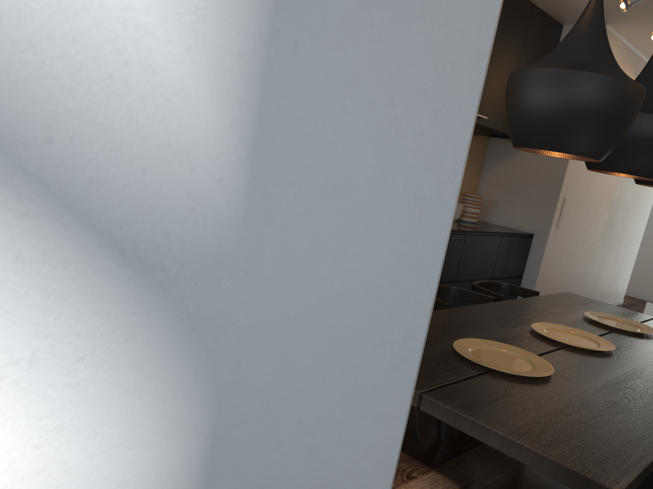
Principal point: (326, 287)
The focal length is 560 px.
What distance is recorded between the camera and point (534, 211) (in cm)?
543

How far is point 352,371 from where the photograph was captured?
0.26 m

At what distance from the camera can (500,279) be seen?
5.20m

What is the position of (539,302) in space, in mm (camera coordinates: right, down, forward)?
(1215, 91, 3213)

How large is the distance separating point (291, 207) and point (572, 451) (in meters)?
1.43

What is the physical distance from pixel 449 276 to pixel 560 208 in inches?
64.3

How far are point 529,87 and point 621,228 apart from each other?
5.90 metres

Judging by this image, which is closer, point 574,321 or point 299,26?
point 299,26

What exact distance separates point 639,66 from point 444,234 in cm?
668

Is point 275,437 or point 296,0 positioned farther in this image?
point 275,437

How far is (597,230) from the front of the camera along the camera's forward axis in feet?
20.5

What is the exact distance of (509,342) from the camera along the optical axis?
2.28 m

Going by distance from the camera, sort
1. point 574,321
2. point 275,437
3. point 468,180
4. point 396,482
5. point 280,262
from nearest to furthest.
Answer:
point 280,262 → point 275,437 → point 396,482 → point 574,321 → point 468,180

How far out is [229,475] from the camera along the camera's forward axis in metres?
0.22

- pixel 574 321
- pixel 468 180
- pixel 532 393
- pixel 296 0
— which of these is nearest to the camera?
pixel 296 0

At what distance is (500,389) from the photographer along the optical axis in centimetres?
174

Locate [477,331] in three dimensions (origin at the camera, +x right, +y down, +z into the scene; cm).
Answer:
(63, 19, 236)

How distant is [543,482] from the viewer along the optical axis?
2599mm

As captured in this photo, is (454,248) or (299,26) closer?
(299,26)

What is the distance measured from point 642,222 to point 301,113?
831cm

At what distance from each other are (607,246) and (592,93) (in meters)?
5.63

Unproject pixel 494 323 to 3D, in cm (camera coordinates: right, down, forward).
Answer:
(76, 17, 254)

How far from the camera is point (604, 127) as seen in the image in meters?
1.66
